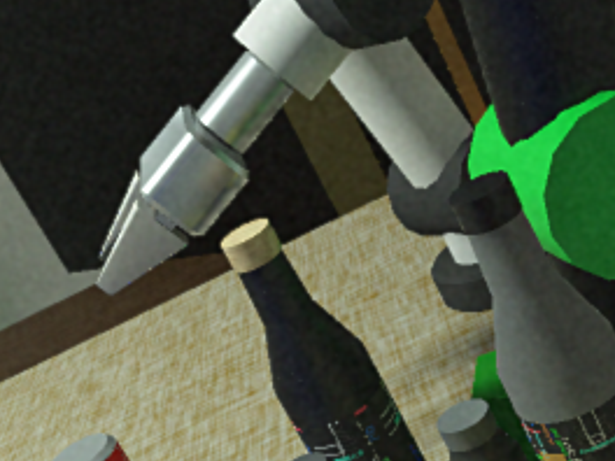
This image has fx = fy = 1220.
How distant is the point at (x=611, y=443) from the point at (x=518, y=376), in m? Tell me briefly.
Roughly 0.056 metres.

Which is at a greater distance from the camera, the point at (x=124, y=238) or the point at (x=518, y=376)? Tell me briefly.
The point at (x=124, y=238) is farther.

Estimate the true distance between the point at (x=495, y=380) and the point at (x=460, y=362). In m, please. Tell me briefly.
I'd say 0.207 metres.

Range to the point at (x=495, y=380), in m? Tell me briefly.
0.743 metres from the camera.

Can you tell how far the point at (x=611, y=443) is from the camera, in m? Tell me briefly.
I'd estimate 0.586 metres.

Checking: how far is the point at (x=124, y=238) from the point at (x=68, y=455), in m? Tell me briefly.
The distance is about 0.146 metres.

From this vantage point, how far off is the point at (x=68, y=455), in m? Tell me briefly.
I'd estimate 0.787 metres.

Which one is farther, camera-wise: the point at (x=588, y=436) or the point at (x=460, y=362)? Tell me briefly.
The point at (x=460, y=362).

